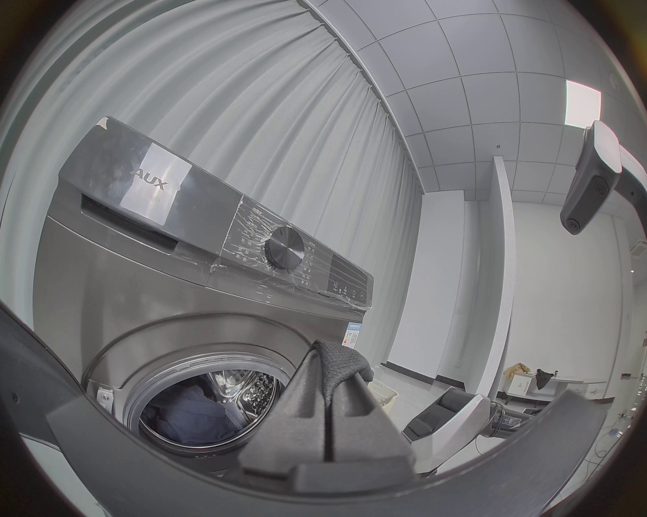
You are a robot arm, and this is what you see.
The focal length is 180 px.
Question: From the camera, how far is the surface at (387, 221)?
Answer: Maybe 169.3 centimetres.

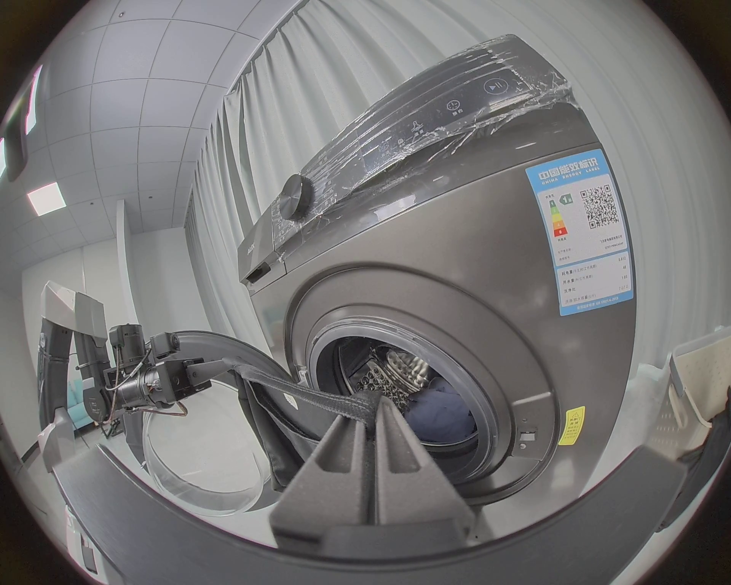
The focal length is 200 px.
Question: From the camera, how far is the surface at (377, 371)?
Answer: Maybe 62.8 centimetres.

